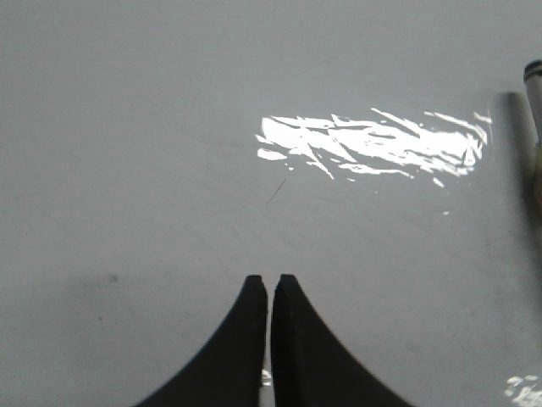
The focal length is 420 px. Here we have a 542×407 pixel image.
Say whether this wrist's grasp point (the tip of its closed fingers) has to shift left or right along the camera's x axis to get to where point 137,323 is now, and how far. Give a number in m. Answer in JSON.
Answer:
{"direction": "left", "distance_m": 0.057}

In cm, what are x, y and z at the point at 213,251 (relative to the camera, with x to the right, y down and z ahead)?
(-2.7, 3.0, 19.5)

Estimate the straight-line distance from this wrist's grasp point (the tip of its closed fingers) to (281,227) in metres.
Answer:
0.088

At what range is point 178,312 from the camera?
18.5cm

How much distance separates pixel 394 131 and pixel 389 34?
0.211 feet

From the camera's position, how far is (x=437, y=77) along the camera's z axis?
9.59 inches

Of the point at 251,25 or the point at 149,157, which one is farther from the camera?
the point at 251,25

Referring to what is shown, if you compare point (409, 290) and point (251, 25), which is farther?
point (251, 25)

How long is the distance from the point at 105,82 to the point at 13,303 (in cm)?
11.2

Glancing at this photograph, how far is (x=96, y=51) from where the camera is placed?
220mm

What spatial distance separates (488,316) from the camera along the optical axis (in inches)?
7.93

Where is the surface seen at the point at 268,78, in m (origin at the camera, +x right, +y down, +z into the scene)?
(-0.002, -0.059, 0.229)

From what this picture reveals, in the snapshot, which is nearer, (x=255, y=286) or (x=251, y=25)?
(x=255, y=286)

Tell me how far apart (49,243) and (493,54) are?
0.263 m

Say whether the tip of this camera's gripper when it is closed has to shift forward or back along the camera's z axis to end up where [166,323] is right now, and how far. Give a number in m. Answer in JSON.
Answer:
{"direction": "forward", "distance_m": 0.066}

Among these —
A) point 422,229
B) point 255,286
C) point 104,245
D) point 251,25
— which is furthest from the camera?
point 251,25

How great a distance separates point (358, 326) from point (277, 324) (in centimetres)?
10.7

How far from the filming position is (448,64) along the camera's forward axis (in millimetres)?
248

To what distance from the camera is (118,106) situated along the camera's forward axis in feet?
0.696

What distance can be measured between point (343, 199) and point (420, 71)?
0.094 metres

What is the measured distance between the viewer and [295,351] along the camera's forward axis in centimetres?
7.7

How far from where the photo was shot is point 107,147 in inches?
8.05

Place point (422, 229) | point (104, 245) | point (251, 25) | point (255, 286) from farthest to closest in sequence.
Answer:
point (251, 25), point (422, 229), point (104, 245), point (255, 286)

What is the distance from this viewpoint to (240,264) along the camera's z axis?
19.5 cm

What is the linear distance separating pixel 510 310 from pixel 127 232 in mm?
186

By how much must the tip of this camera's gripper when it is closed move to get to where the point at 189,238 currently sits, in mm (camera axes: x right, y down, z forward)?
(-38, -9, 79)

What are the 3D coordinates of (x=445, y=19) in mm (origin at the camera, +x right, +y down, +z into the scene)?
(106, -103, 258)
